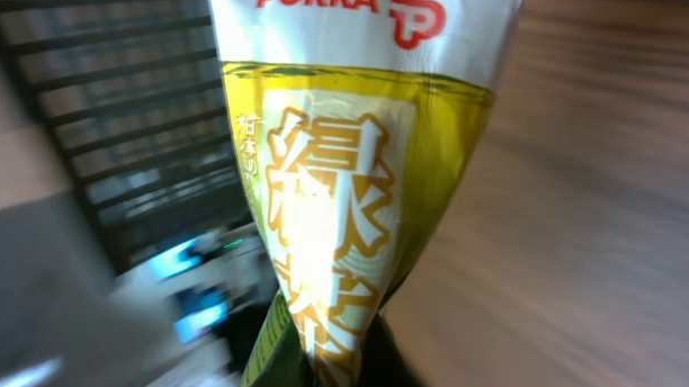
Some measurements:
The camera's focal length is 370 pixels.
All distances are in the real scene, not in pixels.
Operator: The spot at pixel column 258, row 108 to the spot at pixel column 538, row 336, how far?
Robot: Roughly 8.2 inches
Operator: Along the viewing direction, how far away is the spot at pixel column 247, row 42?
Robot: Roughly 2.4 inches
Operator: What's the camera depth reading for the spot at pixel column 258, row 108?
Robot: Roughly 2.4 inches
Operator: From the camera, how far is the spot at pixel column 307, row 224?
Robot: Roughly 2.4 inches
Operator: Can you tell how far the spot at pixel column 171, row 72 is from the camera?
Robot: Roughly 17.2 inches
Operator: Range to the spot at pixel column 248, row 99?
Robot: Roughly 2.5 inches
